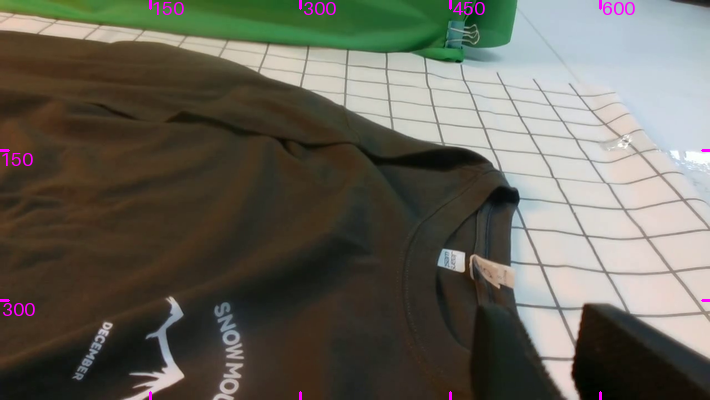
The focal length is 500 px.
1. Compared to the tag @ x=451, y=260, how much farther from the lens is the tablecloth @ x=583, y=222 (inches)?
2.3 inches
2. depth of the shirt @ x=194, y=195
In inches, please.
13.9 inches
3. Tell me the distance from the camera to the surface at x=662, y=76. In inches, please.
28.1 inches
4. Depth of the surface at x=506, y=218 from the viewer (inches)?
15.2 inches
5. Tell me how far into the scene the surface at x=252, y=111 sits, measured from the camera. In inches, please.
17.5 inches
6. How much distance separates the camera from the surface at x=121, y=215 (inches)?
12.8 inches
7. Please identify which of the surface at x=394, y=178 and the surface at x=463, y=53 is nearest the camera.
the surface at x=394, y=178
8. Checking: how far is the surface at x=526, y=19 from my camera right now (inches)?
33.2 inches
